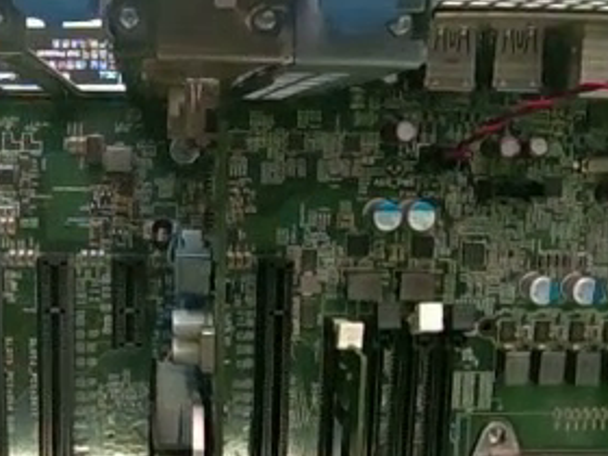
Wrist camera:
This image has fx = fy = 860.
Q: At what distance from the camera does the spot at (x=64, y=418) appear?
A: 23.7 cm
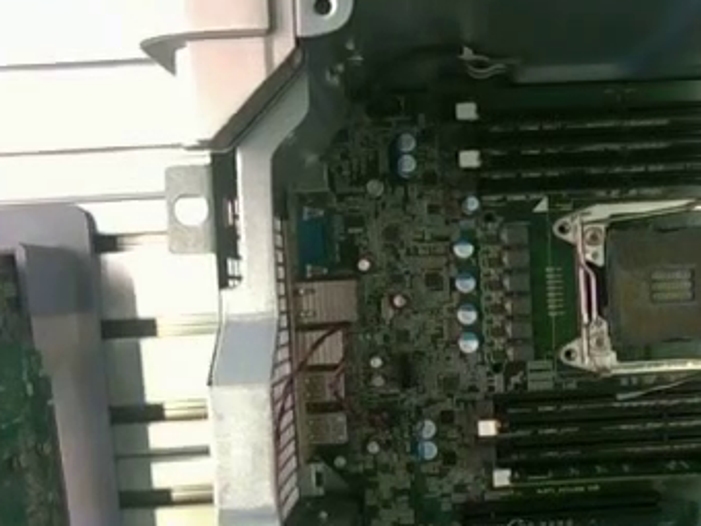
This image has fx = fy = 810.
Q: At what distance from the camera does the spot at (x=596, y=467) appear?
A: 34.2 cm
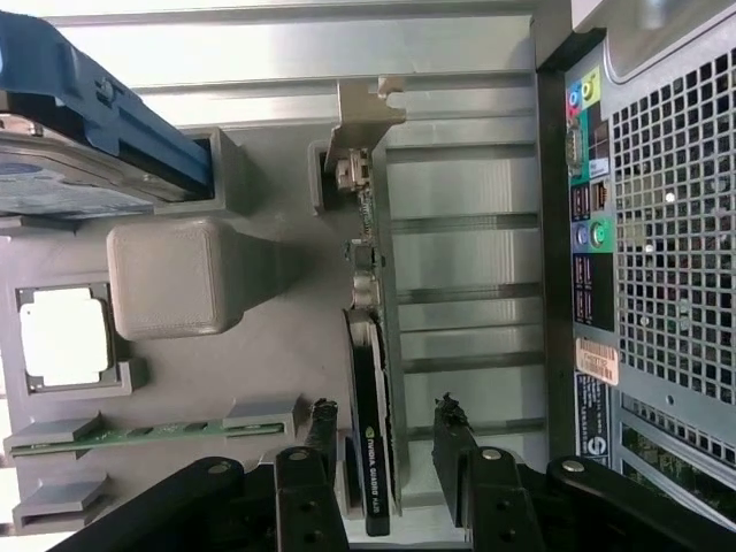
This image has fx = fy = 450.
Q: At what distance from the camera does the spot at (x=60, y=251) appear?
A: 23.9 cm
